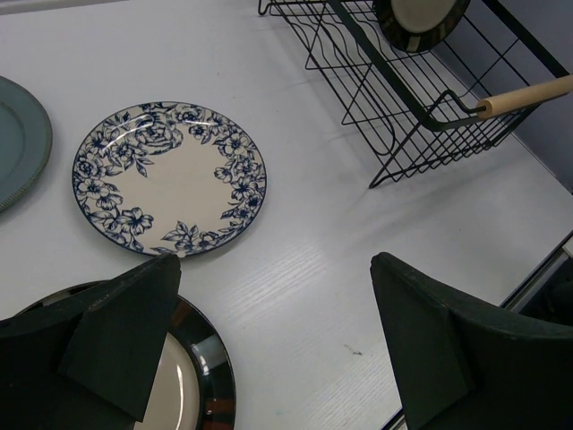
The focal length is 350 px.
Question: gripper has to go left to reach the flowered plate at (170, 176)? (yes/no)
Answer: yes

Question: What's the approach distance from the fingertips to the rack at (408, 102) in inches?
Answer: 10.0 in

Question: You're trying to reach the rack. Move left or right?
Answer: right

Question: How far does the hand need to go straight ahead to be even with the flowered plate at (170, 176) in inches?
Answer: 8.8 in

